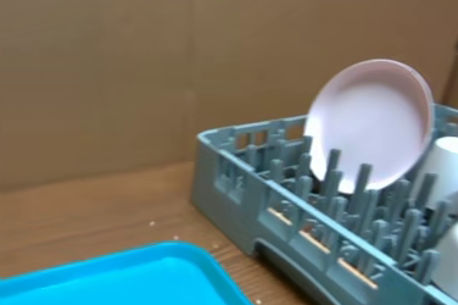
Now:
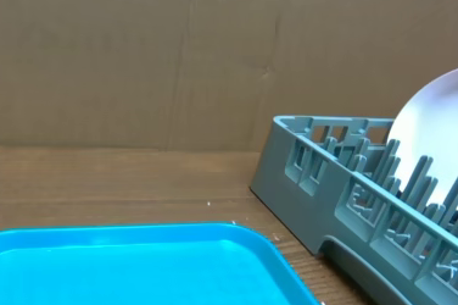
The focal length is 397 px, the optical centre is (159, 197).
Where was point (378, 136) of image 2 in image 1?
[295, 132]
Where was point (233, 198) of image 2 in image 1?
[174, 213]
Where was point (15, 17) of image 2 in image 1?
out of view
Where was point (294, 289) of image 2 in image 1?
[231, 294]
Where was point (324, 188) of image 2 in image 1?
[247, 197]
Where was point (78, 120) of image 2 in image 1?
[19, 162]
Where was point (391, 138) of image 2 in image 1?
[306, 134]
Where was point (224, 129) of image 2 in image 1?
[160, 147]
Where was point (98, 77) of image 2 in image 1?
[31, 120]
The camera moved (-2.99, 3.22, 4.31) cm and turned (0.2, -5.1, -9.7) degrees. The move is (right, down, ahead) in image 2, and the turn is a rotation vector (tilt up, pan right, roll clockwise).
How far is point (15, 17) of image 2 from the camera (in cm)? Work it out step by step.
In image 1: out of view, so can't triangulate
Estimated depth ≈ 50.8 cm
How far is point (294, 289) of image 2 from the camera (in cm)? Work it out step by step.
In image 1: (231, 294)
Lens distortion: small
Corrected for the turn = (231, 294) rotated by (-0.2, 5.1, 9.7) degrees = (250, 311)
Disparity in x = 250 - 294 = -44 px
Pixels from centre = 250 - 159 = 91 px
Depth = (focal length × move right - pixels from centre × move ahead) / disparity = (397 × (-2.99) - 91 × 4.31) / (-44) = (-1187.03 - 392.21) / (-44) = -1579.24 / (-44) = 35.9 cm
